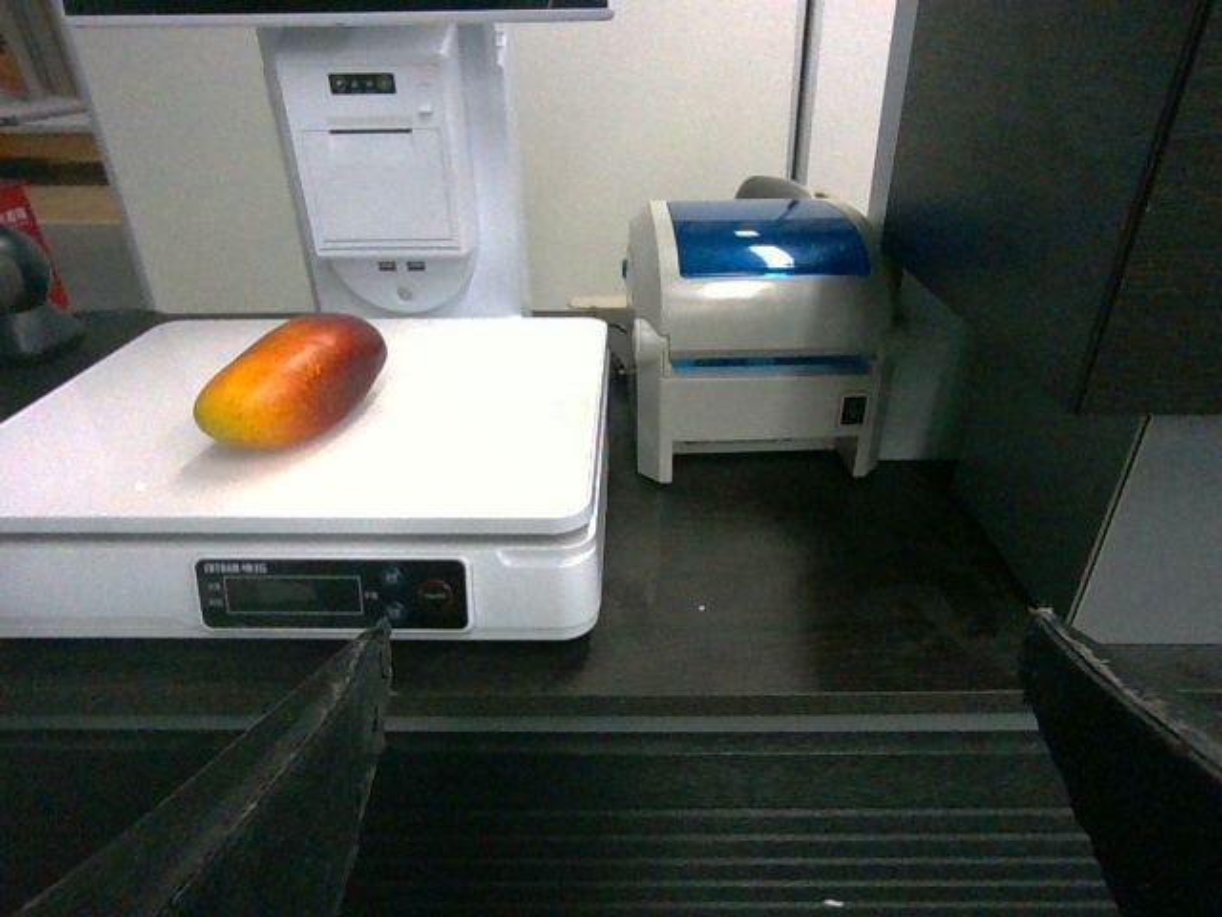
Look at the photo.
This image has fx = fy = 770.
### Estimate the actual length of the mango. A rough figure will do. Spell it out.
one hundred eight millimetres

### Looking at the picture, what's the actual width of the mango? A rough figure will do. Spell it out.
sixty-one millimetres

